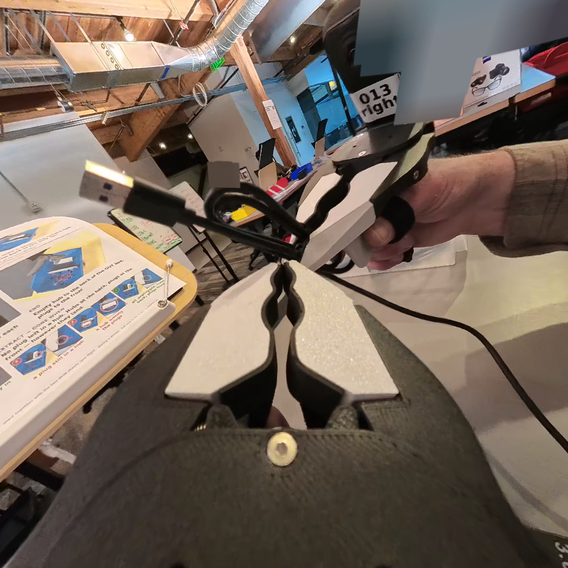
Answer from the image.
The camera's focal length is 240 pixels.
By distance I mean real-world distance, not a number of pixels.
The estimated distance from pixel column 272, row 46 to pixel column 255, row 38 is 34.0 centimetres.
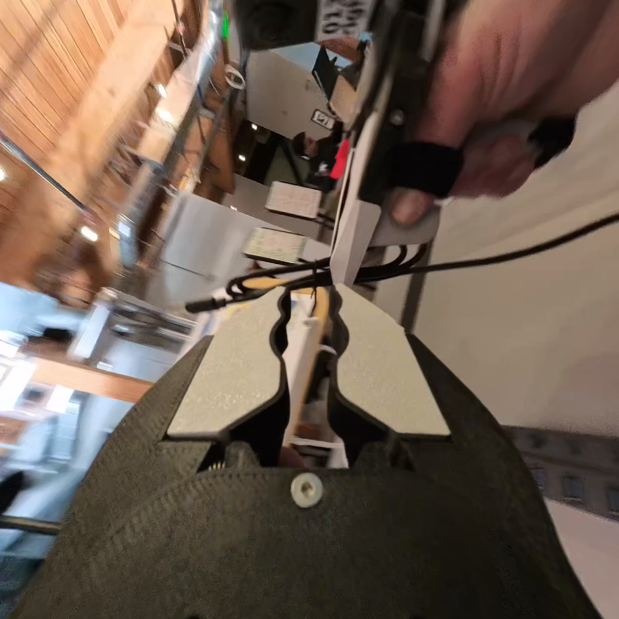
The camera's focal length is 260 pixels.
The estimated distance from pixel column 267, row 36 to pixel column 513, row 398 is 33.6 centimetres.
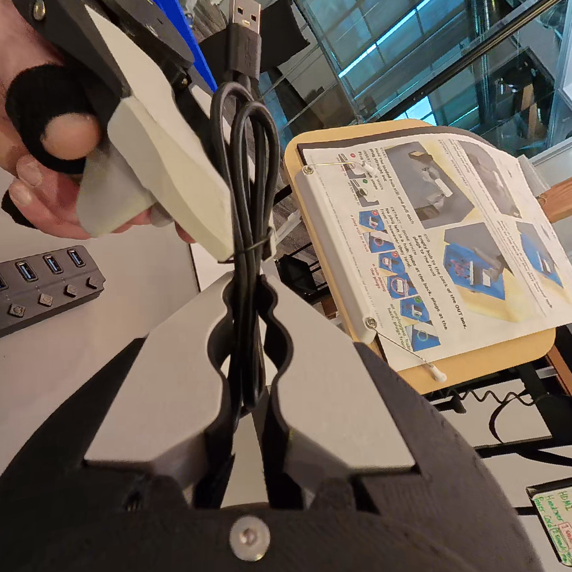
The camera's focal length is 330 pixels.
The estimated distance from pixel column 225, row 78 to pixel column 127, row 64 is 4.0 centimetres.
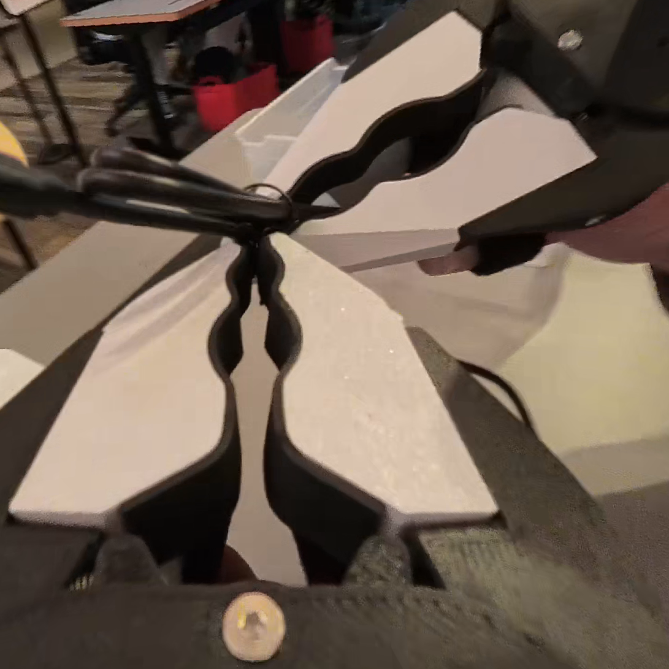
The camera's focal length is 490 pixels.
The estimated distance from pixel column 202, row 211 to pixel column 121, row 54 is 310.3 centimetres.
